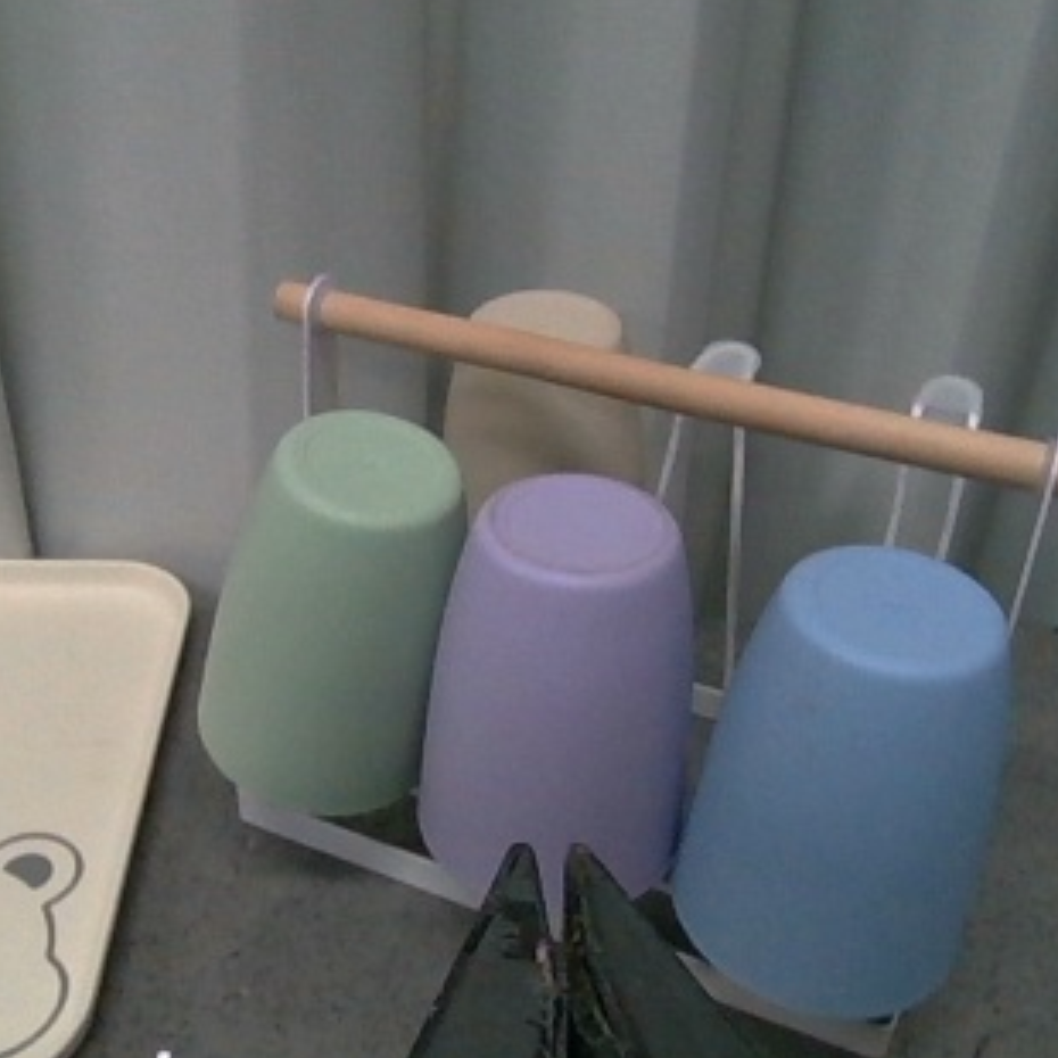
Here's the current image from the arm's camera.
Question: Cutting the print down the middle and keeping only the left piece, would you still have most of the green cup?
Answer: yes

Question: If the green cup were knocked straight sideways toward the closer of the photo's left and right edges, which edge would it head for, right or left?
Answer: left

